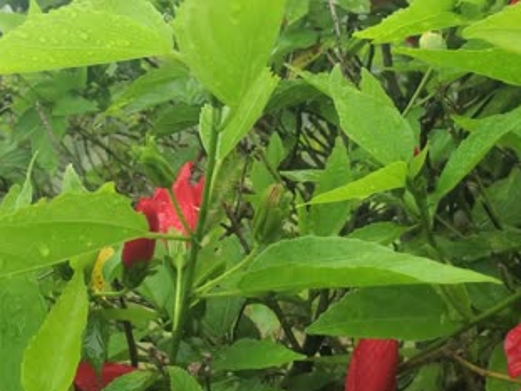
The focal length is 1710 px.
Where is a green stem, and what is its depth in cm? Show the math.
Pixel: (196, 240)
Edge pixels: (173, 361), (220, 113)
Size in the image = sqrt((220 - 173)^2 + (361 - 113)^2) = 252 px
Real size: about 10.1 cm
Distance from the camera = focal length * real size / size in the image = 1710 * 10.1 / 252 = 68.5 cm
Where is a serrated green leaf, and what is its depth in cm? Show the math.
Pixel: (345, 267)
Edge pixels: (248, 267), (496, 281)
Size in the image = sqrt((496 - 248)^2 + (281 - 267)^2) = 248 px
Real size: about 8.9 cm
Distance from the camera = focal length * real size / size in the image = 1710 * 8.9 / 248 = 61.4 cm
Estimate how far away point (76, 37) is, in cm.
59.5
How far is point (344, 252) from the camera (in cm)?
60.9
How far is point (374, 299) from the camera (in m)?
0.696
